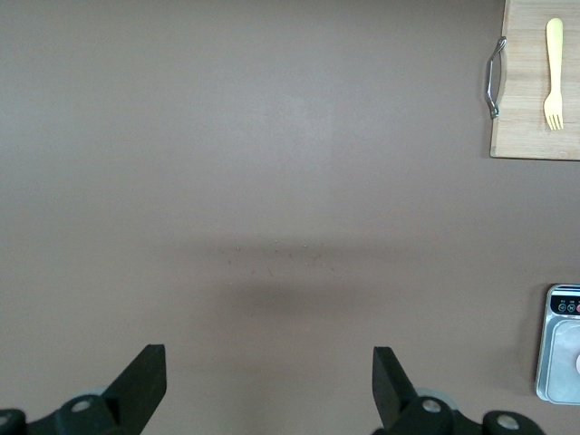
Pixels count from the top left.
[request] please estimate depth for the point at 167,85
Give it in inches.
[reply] Estimated at 22 inches.
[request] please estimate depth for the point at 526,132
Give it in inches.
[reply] Estimated at 21 inches.
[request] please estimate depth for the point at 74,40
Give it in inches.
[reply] Estimated at 21 inches.
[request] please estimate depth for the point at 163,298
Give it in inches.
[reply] Estimated at 24 inches.
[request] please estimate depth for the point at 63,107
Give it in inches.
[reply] Estimated at 22 inches.
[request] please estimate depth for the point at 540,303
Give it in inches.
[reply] Estimated at 23 inches.
